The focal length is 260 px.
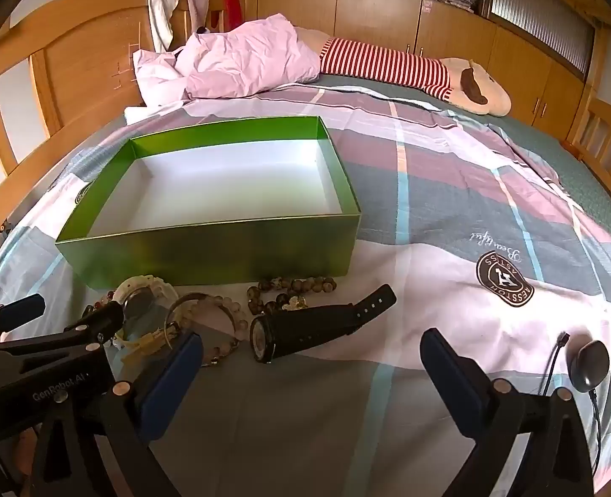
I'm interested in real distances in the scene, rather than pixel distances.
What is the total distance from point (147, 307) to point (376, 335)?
0.20 m

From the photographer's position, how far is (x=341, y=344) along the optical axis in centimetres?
18.9

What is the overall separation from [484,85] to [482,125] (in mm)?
354

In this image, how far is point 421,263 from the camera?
0.24m

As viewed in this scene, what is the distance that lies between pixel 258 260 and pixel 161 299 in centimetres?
10.0

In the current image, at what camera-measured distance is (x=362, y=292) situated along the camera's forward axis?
0.22 metres

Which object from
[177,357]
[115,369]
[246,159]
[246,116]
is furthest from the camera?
[246,116]

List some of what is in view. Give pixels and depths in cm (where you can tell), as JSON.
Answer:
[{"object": "black watch", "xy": [316, 325], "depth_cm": 17.2}, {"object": "dark brown bead bracelet", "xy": [293, 289]}, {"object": "striped plush toy", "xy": [401, 67], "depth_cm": 77.9}, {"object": "empty green box", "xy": [215, 253], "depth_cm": 19.1}, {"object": "white watch", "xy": [145, 289], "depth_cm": 18.7}, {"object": "pale bead bracelet", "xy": [228, 321]}]

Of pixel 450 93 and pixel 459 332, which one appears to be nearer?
pixel 459 332

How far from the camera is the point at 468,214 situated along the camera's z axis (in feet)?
0.99

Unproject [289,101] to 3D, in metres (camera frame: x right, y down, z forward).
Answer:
(-0.042, -0.366, 0.574)

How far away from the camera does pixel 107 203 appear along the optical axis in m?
0.25

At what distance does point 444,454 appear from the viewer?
124 mm

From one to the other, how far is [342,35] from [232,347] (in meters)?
1.30

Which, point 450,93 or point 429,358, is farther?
point 450,93

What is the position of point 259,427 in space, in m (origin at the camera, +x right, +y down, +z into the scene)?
(-0.032, 0.121, 0.145)

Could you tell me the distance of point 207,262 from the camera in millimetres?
197

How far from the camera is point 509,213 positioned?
1.024 ft
